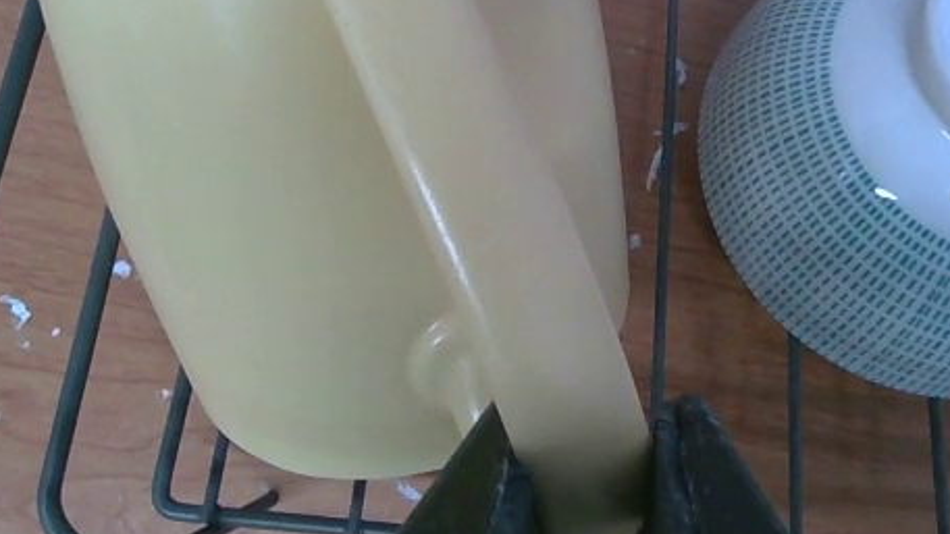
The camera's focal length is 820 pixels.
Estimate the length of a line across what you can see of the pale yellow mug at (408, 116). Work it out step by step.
Real size ≈ 6.7 cm
Edges: (94, 169), (611, 83)
Size in pixels = √((611 - 94)² + (169 - 83)²) = 524 px
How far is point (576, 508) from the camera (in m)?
0.076
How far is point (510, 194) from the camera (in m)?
0.073
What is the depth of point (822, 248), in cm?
15.8
